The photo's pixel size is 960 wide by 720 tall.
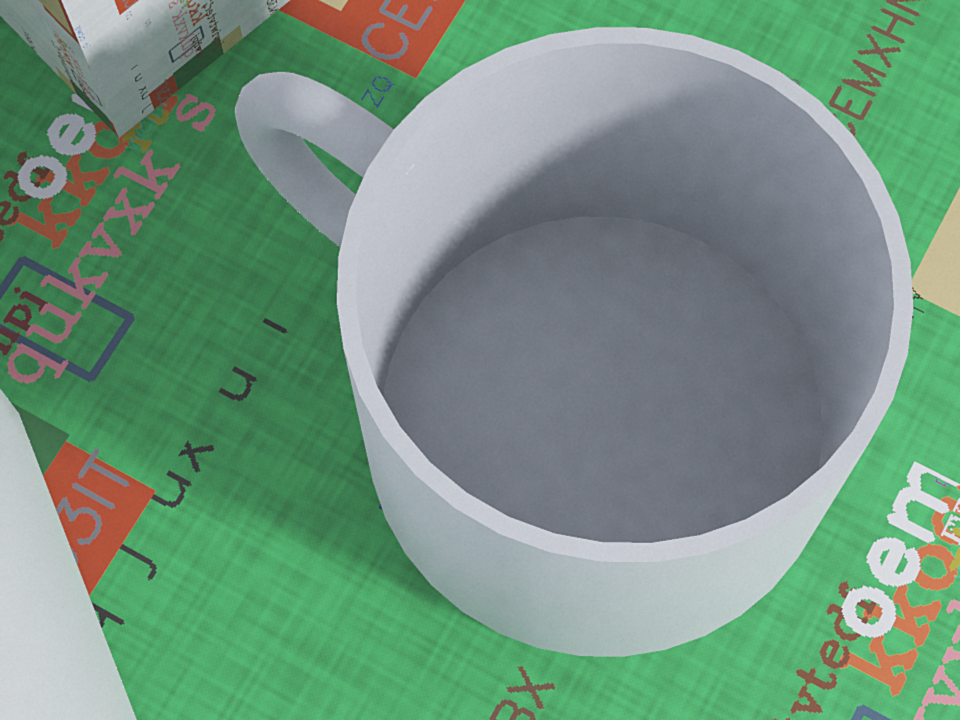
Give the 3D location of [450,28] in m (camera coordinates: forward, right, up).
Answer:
(0.409, -0.006, 0.070)

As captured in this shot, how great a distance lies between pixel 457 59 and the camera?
0.407 metres

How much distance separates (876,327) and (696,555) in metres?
0.055

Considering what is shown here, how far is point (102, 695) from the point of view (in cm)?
32.6

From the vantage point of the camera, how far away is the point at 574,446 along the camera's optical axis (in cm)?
37.4

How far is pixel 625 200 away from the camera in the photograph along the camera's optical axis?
382 mm

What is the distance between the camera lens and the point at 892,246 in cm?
31.0

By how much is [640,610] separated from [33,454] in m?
0.127

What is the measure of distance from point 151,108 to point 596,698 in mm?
151

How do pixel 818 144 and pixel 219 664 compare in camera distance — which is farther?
pixel 219 664

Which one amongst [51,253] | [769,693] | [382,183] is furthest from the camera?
[51,253]

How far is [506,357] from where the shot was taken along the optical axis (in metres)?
0.380

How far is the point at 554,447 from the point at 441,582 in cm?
3.6

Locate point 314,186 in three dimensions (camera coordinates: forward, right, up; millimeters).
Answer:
(366, -31, 33)

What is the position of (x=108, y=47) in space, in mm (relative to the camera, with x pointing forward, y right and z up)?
(371, -71, 60)

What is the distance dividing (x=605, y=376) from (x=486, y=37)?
0.080 m

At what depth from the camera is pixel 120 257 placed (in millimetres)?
392

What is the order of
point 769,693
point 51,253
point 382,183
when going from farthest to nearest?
point 51,253
point 769,693
point 382,183

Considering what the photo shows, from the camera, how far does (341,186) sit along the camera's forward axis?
0.370 meters

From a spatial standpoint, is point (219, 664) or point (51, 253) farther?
point (51, 253)

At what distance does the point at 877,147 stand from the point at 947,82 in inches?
0.85

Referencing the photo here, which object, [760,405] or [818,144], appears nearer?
[818,144]

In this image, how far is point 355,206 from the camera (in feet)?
1.027
